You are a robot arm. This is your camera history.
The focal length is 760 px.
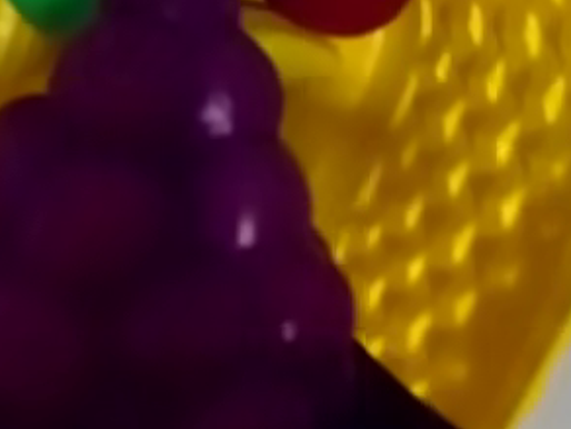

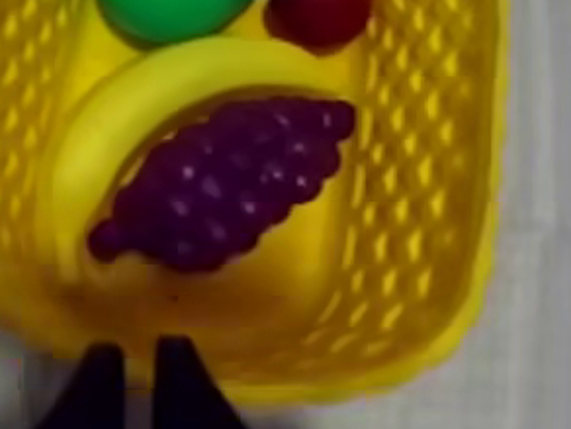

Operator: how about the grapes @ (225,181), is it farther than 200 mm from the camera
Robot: Yes.
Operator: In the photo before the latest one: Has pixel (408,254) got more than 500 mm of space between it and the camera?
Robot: No.
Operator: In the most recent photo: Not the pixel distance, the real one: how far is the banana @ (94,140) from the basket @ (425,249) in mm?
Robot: 133
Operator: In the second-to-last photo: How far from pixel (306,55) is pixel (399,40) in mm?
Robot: 33
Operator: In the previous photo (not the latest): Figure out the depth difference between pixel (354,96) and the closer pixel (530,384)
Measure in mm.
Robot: 66
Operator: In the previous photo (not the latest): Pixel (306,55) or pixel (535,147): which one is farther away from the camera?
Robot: pixel (306,55)
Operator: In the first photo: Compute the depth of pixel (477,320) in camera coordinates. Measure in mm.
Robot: 193
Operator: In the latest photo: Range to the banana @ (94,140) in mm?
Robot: 288
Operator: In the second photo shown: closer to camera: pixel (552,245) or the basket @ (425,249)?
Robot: basket @ (425,249)
